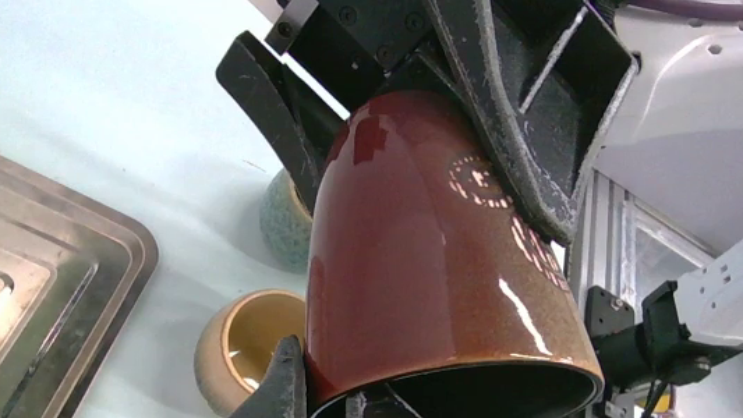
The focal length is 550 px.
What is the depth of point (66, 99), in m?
0.489
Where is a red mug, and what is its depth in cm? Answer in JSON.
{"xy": [439, 298], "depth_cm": 11.0}
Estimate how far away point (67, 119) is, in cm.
48.2
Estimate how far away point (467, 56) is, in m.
0.137
